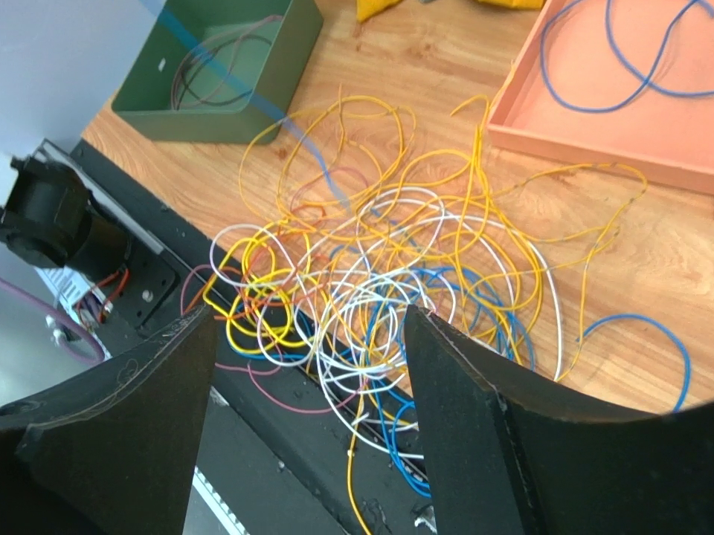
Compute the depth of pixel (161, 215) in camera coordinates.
Roughly 527 millimetres.
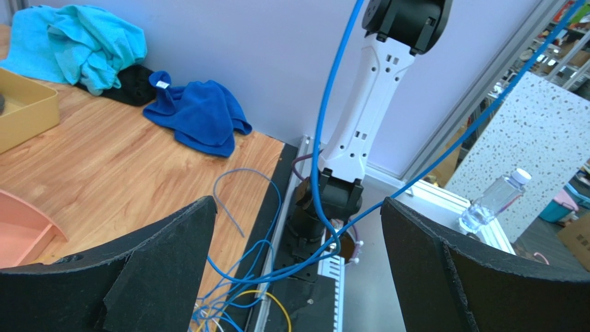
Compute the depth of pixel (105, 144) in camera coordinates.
Roughly 511 millimetres.
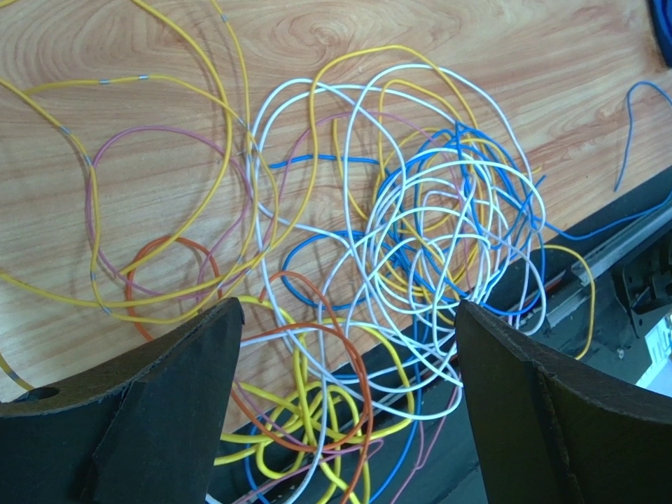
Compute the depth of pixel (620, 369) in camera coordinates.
Roughly 369 millimetres.
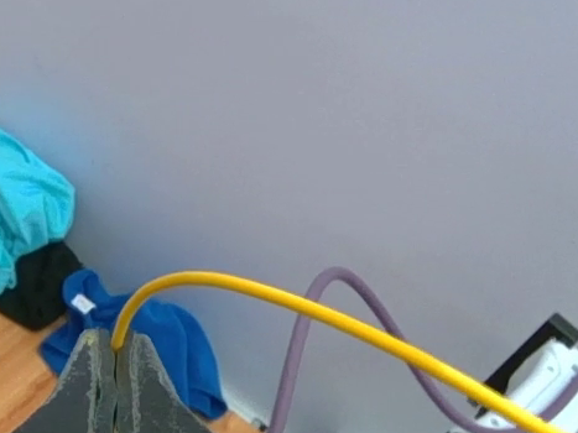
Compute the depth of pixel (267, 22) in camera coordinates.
Roughly 801 millimetres.
